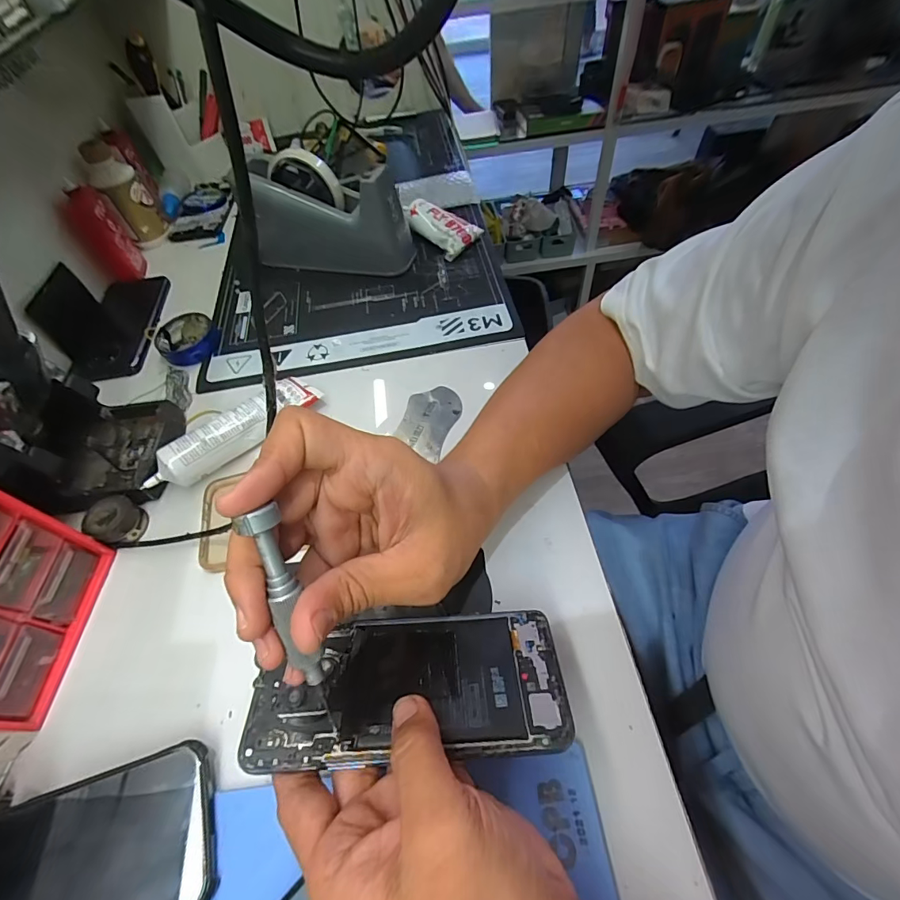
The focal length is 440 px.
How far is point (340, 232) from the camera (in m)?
0.485
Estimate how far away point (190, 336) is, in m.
0.472
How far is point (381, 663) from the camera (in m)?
0.232
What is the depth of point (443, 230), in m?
0.530
